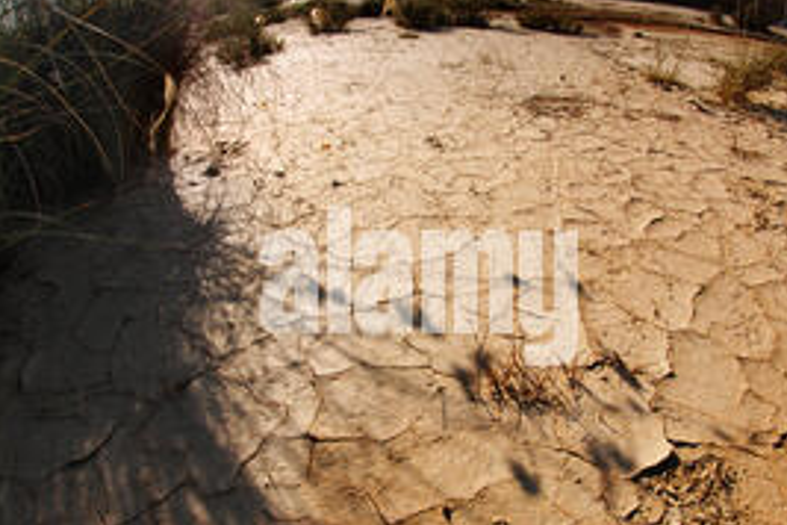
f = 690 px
Estimate how far from the lens the small bush seen at [437, 10] is.
(A) 667 centimetres
(B) 996 centimetres
(C) 1486 centimetres
(D) 447 centimetres
Answer: D
